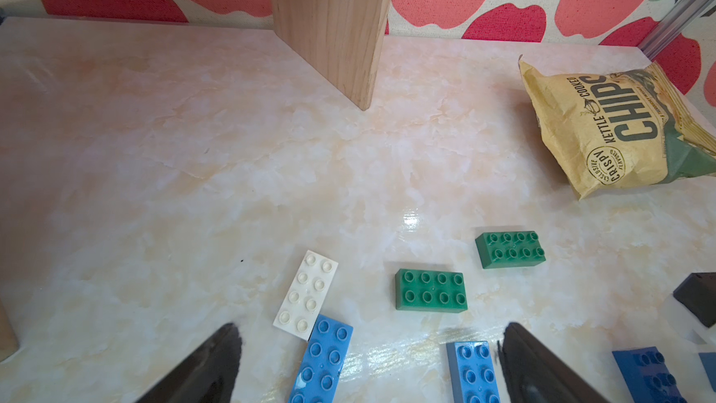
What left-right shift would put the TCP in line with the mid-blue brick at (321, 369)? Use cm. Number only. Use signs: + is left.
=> 4.0
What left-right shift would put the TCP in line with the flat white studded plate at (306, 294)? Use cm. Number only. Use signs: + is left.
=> 5.8
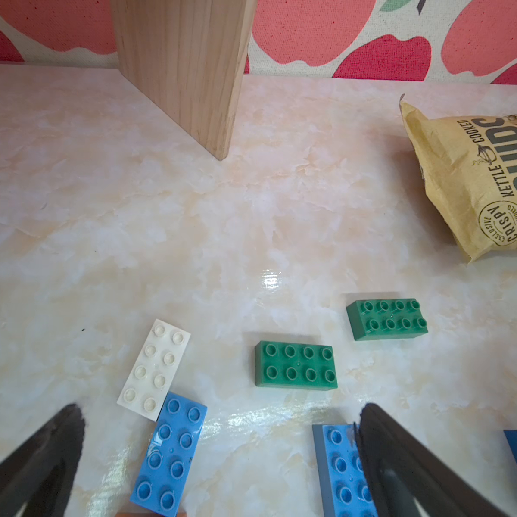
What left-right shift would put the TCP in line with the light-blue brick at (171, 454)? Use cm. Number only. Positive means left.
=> 3.6
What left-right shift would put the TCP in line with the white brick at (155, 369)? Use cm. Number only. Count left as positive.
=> 5.2
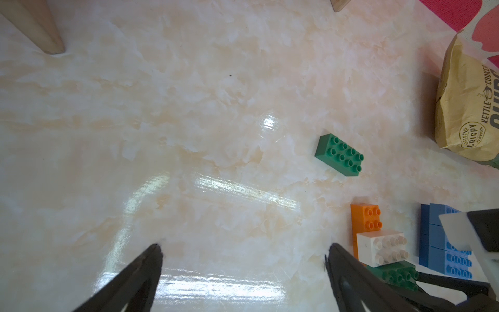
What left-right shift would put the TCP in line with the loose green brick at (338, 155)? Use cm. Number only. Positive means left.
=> -12.4
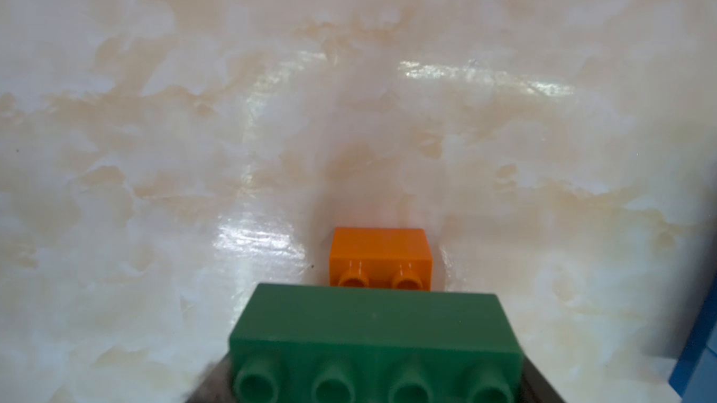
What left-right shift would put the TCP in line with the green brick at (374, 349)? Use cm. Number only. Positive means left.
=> -0.1
